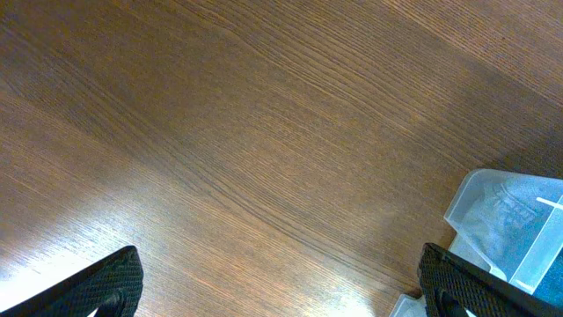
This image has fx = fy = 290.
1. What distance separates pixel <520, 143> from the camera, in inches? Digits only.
12.1
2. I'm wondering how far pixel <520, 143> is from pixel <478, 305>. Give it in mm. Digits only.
323
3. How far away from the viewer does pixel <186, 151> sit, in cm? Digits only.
32.7
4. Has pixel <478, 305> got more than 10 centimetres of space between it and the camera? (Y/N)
N
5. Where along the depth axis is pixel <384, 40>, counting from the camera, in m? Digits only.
0.298
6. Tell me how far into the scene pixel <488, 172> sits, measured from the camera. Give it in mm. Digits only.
301
